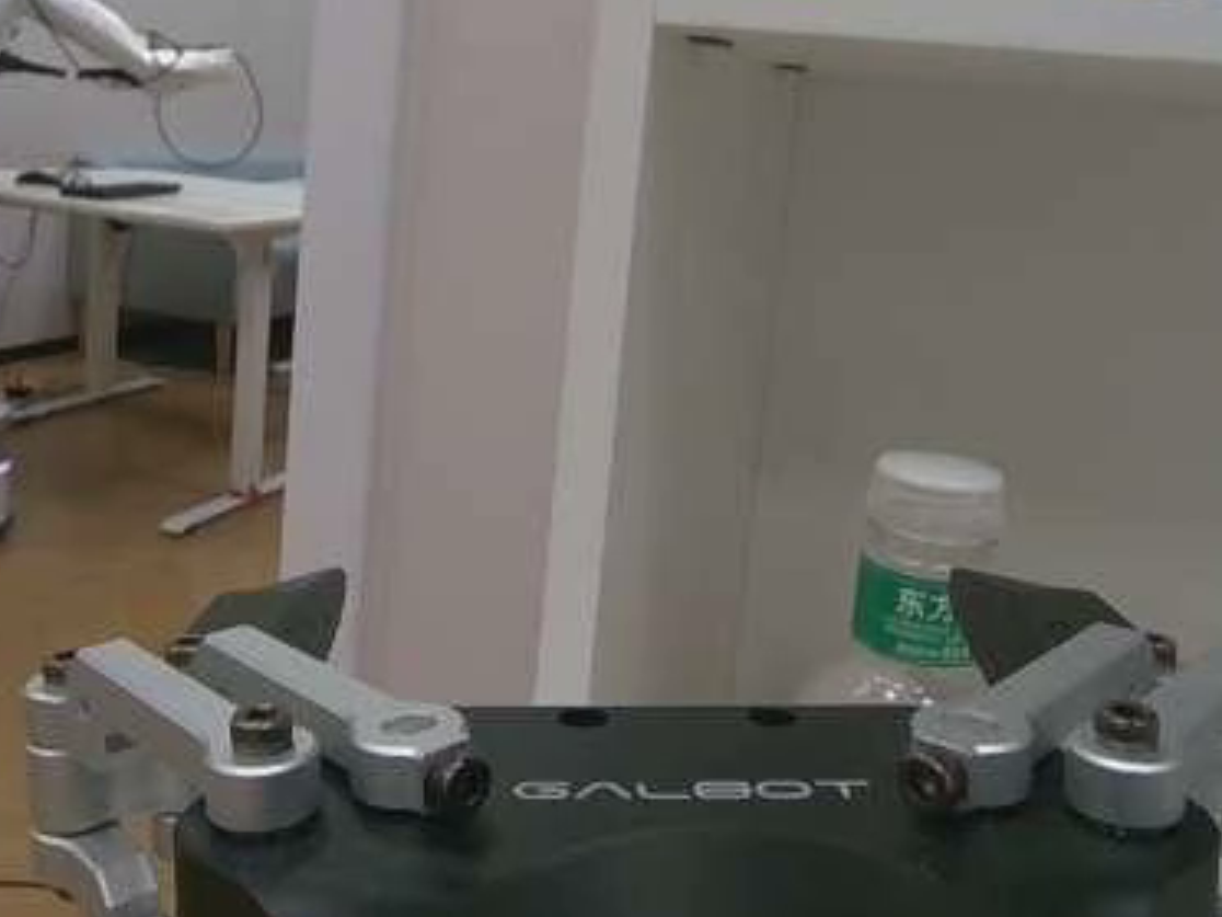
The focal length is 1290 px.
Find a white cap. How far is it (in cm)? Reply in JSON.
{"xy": [924, 494], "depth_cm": 38.1}
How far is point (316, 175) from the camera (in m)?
0.684
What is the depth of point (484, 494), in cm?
68.5
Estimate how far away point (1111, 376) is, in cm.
56.1
